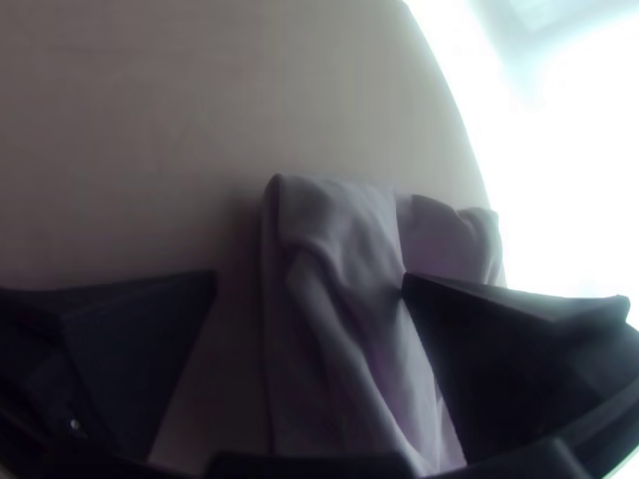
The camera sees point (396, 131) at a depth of 218 millimeters.
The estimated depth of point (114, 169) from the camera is 82 millimeters.
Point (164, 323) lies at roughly 68 millimeters from the camera.
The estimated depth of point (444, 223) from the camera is 149 millimeters.
